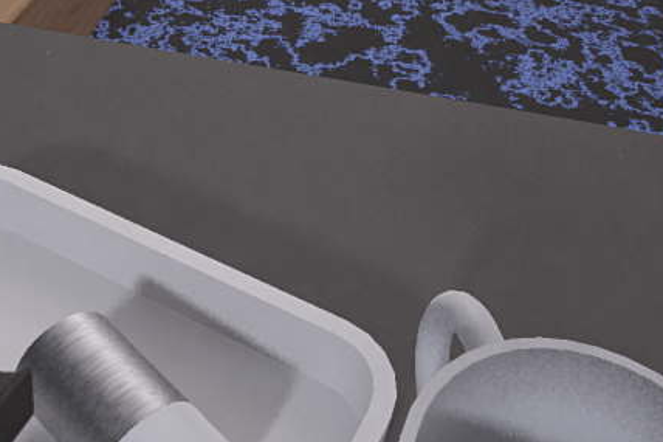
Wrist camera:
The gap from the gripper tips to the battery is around 11.1 centimetres.
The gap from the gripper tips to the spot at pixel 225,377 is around 15.0 centimetres.
